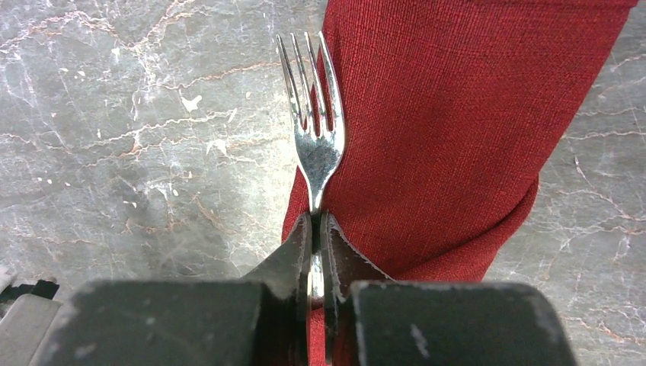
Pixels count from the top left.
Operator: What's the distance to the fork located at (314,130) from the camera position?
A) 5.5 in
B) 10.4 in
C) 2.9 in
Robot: A
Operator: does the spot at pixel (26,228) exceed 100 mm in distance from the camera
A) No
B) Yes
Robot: B
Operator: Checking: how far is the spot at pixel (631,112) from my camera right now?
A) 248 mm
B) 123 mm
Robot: B
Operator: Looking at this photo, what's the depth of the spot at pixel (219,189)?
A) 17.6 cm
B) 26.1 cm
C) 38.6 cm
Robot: A
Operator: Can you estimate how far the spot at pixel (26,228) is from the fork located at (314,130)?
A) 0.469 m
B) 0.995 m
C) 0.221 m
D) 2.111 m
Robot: C
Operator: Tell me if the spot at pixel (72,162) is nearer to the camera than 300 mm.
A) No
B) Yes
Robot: B
